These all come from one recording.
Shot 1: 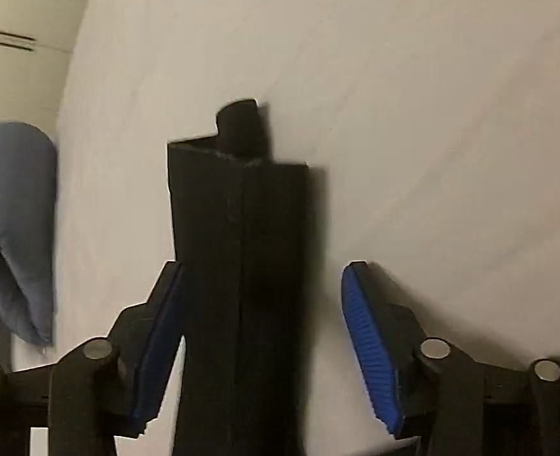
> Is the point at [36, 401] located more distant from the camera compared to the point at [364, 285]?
no
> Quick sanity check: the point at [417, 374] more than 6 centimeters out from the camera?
yes
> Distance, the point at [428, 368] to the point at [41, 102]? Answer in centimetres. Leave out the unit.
242.2
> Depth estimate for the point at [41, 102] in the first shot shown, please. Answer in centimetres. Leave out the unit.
191.1
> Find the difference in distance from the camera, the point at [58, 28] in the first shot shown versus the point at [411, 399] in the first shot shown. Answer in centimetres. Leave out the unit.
163.0
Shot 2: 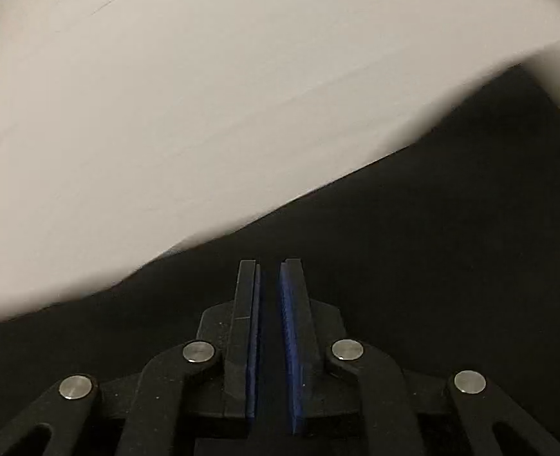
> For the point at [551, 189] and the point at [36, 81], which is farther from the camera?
point at [36, 81]
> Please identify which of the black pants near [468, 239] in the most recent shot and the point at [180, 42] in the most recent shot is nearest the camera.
black pants near [468, 239] in the most recent shot
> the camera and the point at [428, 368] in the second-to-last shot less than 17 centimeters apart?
yes
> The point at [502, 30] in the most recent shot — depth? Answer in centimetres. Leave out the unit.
17.2
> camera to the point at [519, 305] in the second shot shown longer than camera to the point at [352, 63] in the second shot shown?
no
